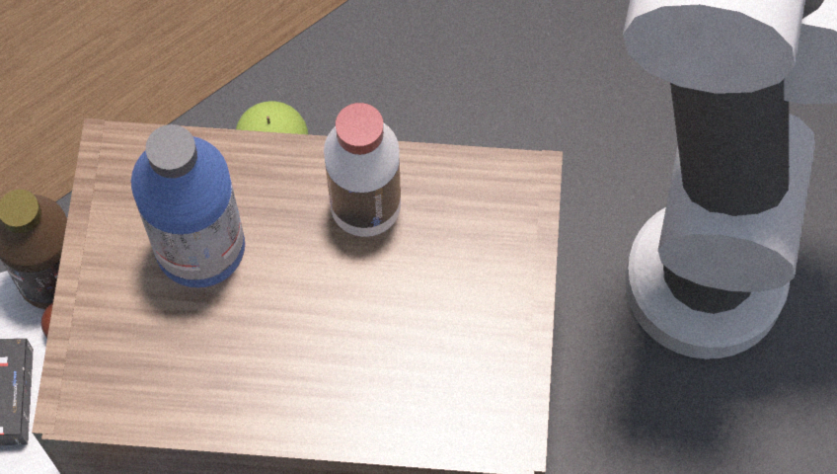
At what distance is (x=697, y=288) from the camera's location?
1384mm

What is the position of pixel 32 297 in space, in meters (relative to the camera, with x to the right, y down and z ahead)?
(-0.306, 0.048, 1.440)

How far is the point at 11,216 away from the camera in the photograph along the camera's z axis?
1.34m

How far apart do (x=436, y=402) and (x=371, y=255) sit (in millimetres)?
114

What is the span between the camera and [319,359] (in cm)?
121.2

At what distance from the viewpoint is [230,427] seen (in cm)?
119.4

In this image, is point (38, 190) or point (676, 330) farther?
point (38, 190)

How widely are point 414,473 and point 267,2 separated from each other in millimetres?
1507

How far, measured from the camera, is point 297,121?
1.47 meters

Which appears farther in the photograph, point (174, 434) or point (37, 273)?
point (37, 273)

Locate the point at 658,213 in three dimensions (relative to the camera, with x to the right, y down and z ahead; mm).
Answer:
(192, -19, 1456)

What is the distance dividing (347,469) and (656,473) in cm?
31.1

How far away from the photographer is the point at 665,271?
1.42 m

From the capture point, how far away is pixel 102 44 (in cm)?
258.0

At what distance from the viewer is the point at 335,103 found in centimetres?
153.3

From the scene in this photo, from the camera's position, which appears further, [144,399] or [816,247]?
[816,247]

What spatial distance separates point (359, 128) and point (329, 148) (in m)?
0.04
